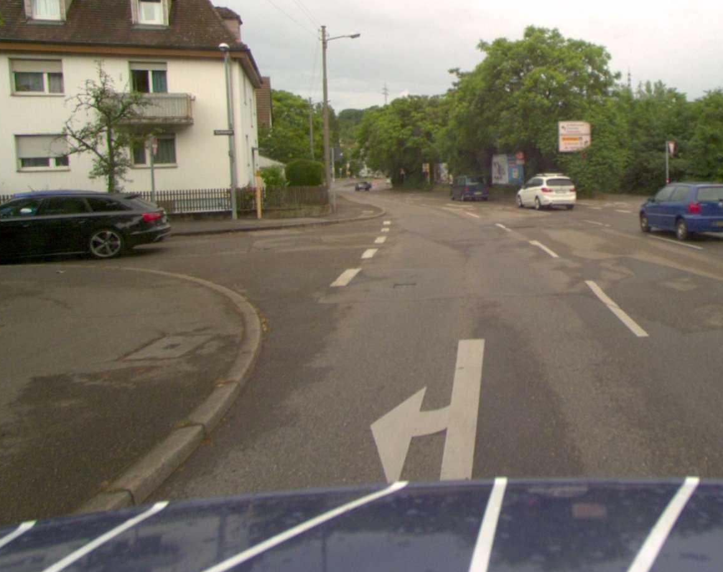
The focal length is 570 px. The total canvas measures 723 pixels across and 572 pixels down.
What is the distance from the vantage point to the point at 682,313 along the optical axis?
6429 mm

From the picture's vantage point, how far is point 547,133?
36913mm

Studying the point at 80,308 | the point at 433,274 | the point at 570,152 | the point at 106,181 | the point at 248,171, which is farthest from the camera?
the point at 570,152

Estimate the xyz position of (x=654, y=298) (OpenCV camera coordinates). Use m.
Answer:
(4.06, 0.24, 7.26)

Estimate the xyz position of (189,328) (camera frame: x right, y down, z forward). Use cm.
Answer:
(-180, 42, 727)

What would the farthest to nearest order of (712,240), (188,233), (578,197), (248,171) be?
(248,171), (578,197), (188,233), (712,240)

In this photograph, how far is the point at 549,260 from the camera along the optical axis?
11195mm

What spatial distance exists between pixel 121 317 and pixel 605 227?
46.4 feet

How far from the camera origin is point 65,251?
1394 cm

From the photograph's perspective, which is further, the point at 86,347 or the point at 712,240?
the point at 712,240

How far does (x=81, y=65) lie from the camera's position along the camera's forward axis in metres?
24.1

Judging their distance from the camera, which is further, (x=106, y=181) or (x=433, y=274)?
(x=106, y=181)

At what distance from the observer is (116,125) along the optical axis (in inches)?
844

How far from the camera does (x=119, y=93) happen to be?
24388 millimetres

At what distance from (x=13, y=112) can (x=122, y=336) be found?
21174 mm

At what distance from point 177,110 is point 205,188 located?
3.33 meters

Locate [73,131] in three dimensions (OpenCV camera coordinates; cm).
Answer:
(-1055, -612, 2447)

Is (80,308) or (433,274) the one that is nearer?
(80,308)

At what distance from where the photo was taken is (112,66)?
24.2m

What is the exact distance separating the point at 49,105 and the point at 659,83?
44.9 metres

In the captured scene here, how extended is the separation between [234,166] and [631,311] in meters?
21.1

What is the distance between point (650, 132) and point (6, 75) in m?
37.9

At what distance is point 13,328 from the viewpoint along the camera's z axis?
7.83m
